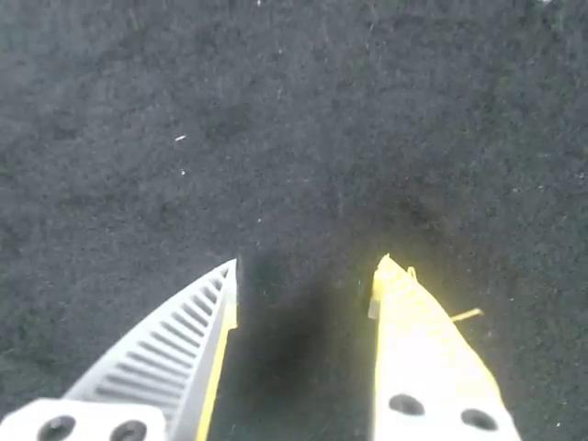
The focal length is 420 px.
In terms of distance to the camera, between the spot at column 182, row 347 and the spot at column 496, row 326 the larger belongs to the spot at column 496, row 326.
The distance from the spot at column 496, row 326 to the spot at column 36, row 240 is 163 millimeters.
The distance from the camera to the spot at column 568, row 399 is 173 millimeters.
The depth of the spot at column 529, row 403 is 170 millimeters.
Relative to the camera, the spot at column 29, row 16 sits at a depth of 116 millimeters.
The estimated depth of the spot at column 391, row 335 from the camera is 91 millimeters.
